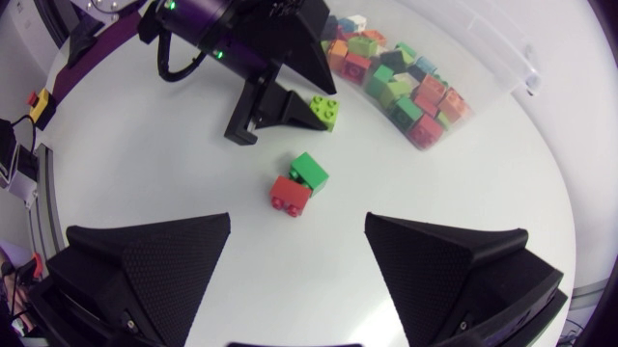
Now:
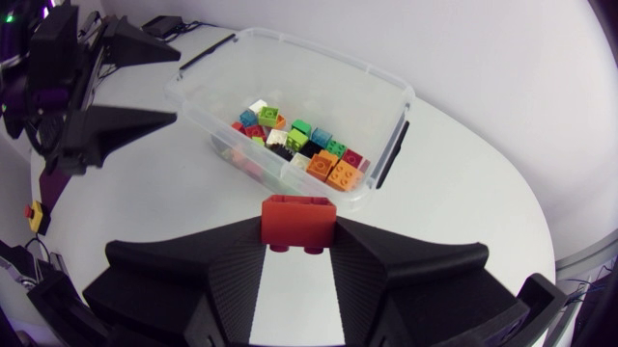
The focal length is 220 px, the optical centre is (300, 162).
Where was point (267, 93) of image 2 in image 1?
[371, 10]
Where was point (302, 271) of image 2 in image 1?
[399, 206]
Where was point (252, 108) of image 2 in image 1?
[352, 18]
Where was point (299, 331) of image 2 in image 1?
[380, 294]
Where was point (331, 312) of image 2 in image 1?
hidden
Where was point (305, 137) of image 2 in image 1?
[411, 59]
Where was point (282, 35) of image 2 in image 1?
out of view
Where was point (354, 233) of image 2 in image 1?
on the gripper
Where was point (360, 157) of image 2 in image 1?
[462, 99]
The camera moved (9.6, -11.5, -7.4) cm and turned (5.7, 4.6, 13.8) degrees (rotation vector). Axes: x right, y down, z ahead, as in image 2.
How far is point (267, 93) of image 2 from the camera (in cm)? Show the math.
Match in image 1: (371, 10)
Lens distortion: too large to triangulate
Estimated depth ≈ 40.1 cm
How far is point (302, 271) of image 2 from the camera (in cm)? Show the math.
Match in image 1: (399, 206)
Lens distortion: too large to triangulate
Estimated depth ≈ 29.2 cm
